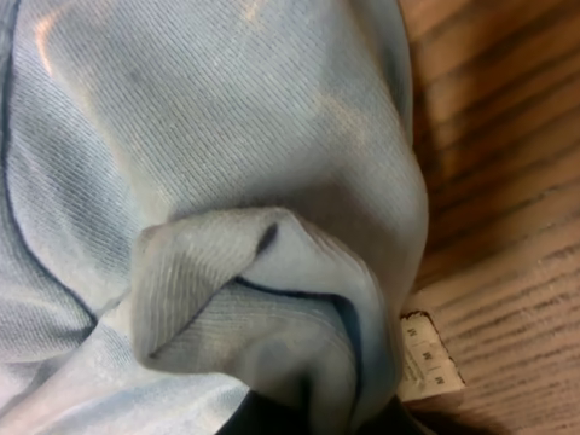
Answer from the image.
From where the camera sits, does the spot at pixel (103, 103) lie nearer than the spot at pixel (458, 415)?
Yes
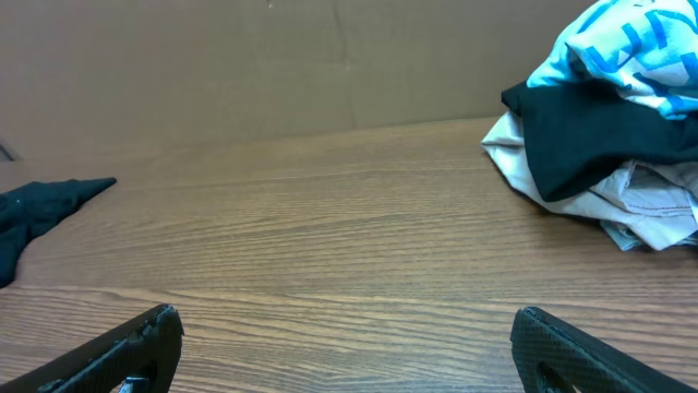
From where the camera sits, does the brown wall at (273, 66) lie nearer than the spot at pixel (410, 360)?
No
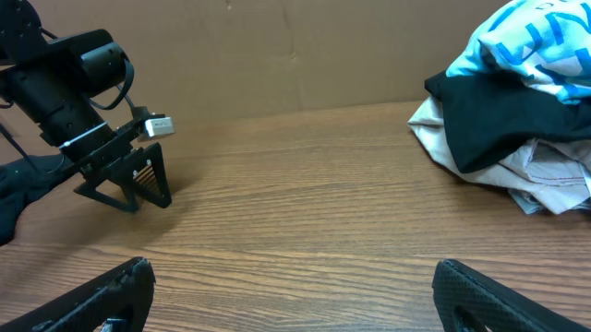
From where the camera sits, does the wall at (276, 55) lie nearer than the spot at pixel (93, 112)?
No
